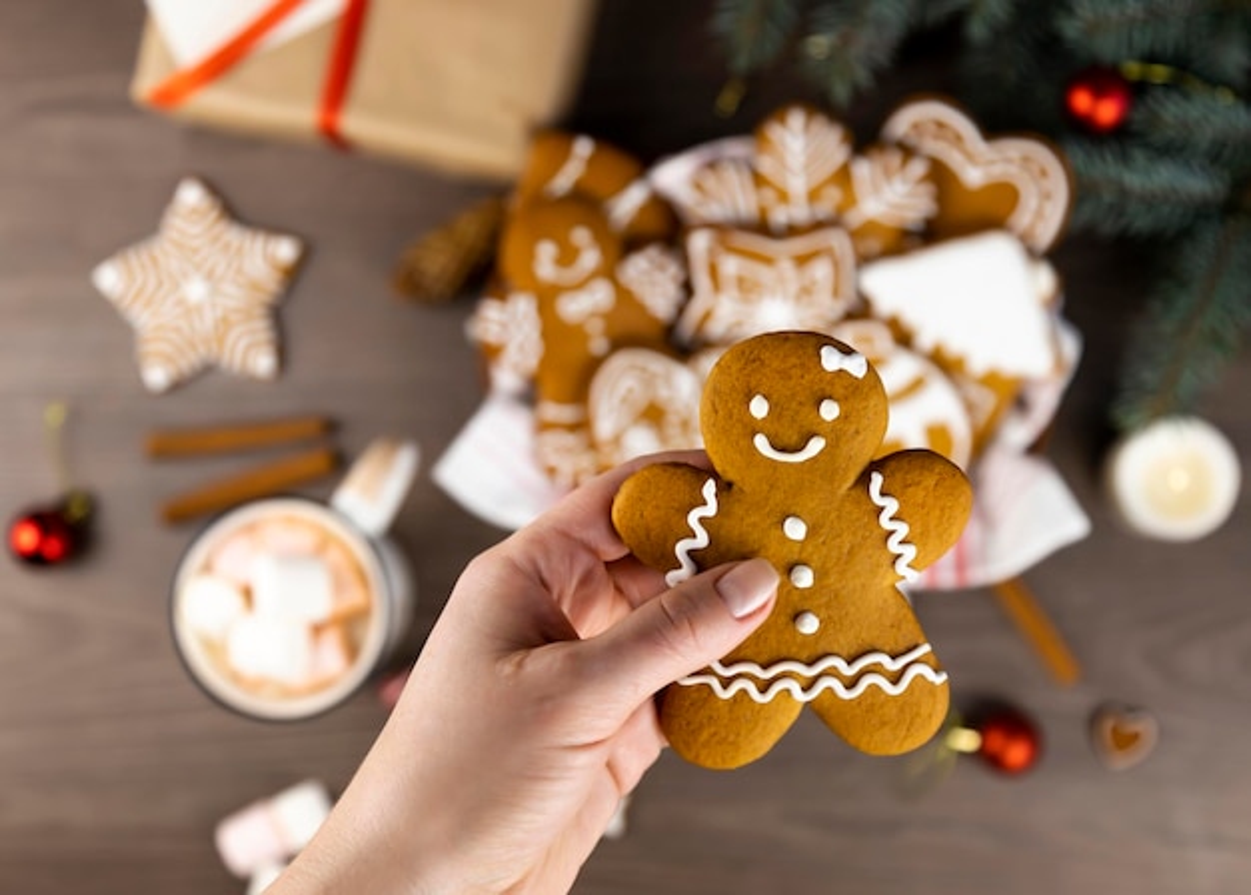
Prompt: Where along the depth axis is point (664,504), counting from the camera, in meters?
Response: 0.529

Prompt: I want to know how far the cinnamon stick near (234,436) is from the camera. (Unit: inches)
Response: 28.5

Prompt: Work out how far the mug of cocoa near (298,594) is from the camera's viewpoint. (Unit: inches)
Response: 26.0

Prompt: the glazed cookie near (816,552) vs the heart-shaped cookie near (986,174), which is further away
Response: heart-shaped cookie

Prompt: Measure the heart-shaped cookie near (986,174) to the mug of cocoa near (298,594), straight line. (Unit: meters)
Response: 0.313

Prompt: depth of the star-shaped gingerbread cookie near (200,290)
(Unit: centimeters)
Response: 72.5

